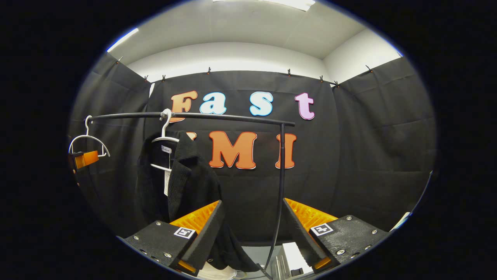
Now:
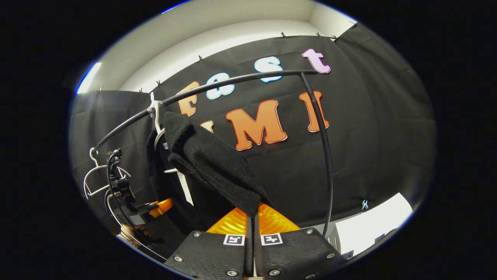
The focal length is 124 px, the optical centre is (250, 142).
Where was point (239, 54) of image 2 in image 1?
[242, 80]
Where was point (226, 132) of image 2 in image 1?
[204, 147]
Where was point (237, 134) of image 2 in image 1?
[214, 152]
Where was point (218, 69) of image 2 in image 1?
[218, 88]
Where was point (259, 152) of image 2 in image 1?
[228, 173]
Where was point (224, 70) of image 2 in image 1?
[223, 91]
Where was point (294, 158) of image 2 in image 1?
[255, 185]
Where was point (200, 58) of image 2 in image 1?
[209, 70]
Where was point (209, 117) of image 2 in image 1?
[195, 129]
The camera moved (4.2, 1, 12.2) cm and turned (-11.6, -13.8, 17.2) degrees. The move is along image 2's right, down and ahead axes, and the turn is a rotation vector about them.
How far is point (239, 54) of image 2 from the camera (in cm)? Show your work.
Same point in image 1: (242, 80)
Lens distortion: too large to triangulate
Depth by eye ≈ 87.7 cm
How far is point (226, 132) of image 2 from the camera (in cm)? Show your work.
Same point in image 1: (204, 147)
Lens distortion: small
Without the rotation = (204, 147) rotated by (11.6, 13.8, -17.2) degrees = (235, 131)
Disparity in x = 235 - 226 = 9 px, too small to triangulate
Depth by eye ≈ 93.4 cm
